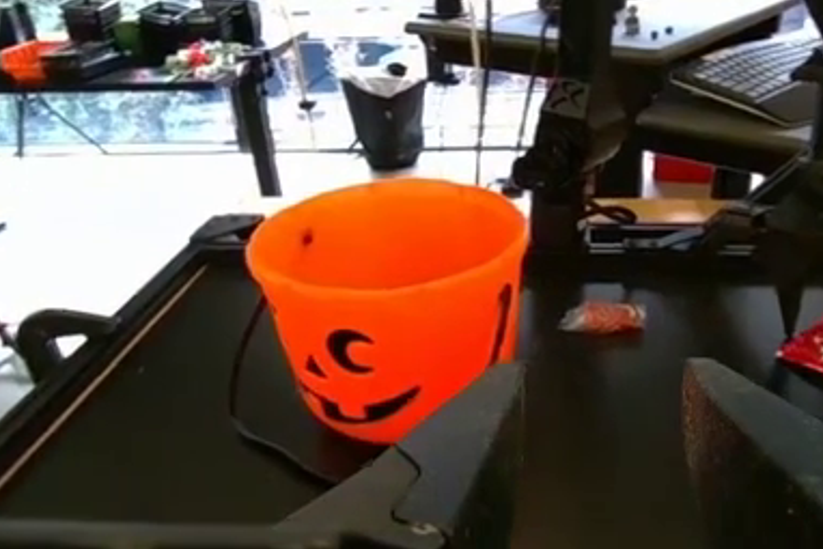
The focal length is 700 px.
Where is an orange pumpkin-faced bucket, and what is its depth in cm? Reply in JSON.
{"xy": [384, 261], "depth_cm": 53.7}
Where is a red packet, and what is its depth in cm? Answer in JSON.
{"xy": [808, 352], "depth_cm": 53.7}
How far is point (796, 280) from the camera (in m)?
0.547
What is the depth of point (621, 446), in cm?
46.3
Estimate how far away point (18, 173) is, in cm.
334.5
